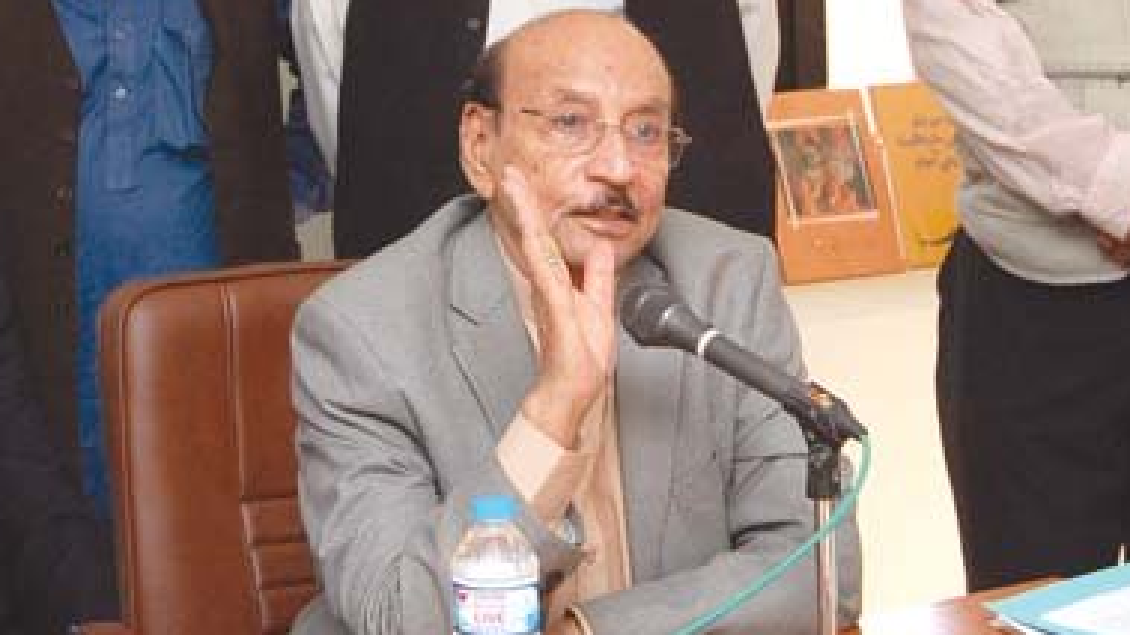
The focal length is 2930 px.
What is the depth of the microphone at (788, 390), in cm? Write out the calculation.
Opposite edges: (621, 290), (857, 441)
Physical size across the line of sight ~ 24.4 cm
Size in pixels = sqrt((857 - 621)**2 + (441 - 290)**2) = 280 px
Distance = focal length * physical size / size in pixels = 2930 * 24.4 / 280 = 255.3 cm
